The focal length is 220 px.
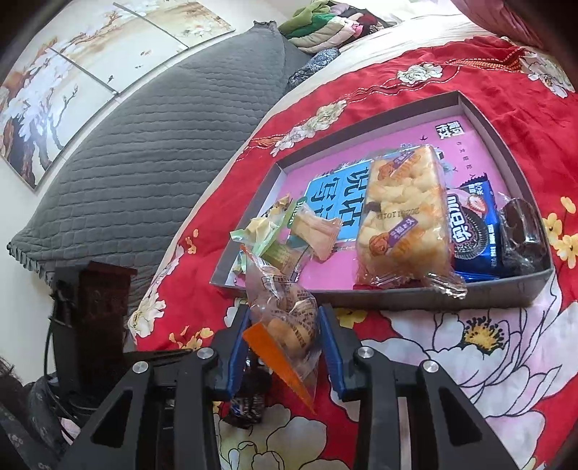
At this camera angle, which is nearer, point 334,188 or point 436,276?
point 436,276

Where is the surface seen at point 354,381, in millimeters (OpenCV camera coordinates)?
(24, 46, 68)

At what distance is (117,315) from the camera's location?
0.132 m

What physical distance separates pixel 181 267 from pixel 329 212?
12.89 inches

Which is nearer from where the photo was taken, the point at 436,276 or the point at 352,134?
the point at 436,276

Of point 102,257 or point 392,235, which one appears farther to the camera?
point 102,257

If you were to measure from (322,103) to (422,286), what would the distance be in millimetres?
516

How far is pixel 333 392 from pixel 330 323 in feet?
0.206

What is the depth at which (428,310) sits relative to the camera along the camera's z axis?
0.108m

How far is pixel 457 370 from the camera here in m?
0.079

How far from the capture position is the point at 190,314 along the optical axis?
0.301m

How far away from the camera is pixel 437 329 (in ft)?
0.327

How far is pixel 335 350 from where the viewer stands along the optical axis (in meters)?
0.083

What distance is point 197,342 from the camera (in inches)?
9.43

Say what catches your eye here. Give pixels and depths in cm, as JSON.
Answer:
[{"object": "orange-edged bag", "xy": [284, 318], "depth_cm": 10.3}, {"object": "box", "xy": [415, 297], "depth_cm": 10.1}]

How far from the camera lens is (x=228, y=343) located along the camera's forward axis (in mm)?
86

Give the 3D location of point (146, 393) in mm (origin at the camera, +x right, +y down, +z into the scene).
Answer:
(-47, 47, 52)

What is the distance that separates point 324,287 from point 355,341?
3.54 inches
